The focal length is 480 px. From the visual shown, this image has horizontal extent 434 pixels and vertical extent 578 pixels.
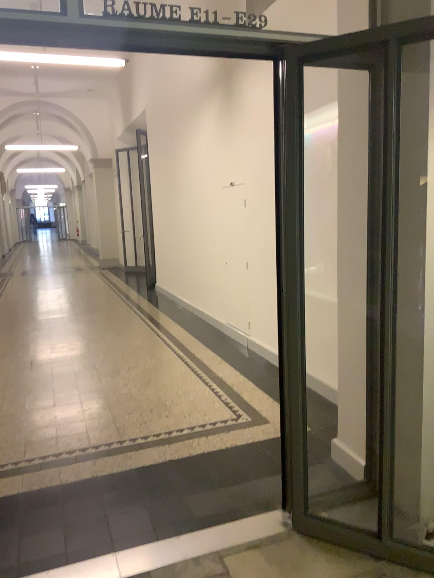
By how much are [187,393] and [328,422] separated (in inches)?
52.7

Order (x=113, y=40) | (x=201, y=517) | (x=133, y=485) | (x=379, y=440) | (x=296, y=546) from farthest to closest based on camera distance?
(x=133, y=485) → (x=201, y=517) → (x=296, y=546) → (x=379, y=440) → (x=113, y=40)

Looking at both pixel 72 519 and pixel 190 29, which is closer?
pixel 190 29

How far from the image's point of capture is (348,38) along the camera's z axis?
1984 millimetres

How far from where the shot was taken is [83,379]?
4344 mm

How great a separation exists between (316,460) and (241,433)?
0.60m

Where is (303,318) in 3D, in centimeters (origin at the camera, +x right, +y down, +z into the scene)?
(38, 16, 212)

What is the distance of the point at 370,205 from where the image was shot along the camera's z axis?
6.07ft

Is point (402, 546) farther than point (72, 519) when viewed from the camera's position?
No

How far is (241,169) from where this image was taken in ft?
15.9

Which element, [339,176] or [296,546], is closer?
[339,176]

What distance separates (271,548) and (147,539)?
56cm

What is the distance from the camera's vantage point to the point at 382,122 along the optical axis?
1.92 meters

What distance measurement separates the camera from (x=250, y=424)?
131 inches

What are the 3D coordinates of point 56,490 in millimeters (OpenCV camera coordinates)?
(-863, 1122, 2598)

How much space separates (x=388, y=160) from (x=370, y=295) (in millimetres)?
527

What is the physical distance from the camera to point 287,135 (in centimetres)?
196

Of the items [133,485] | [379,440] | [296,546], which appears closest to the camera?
[379,440]

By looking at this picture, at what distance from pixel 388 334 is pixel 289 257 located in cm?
50

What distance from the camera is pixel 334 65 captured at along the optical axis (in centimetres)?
203

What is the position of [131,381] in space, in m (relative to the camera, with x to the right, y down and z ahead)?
(-0.75, 0.88, 4.26)

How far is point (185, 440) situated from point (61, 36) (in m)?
2.40

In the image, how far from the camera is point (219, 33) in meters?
1.90
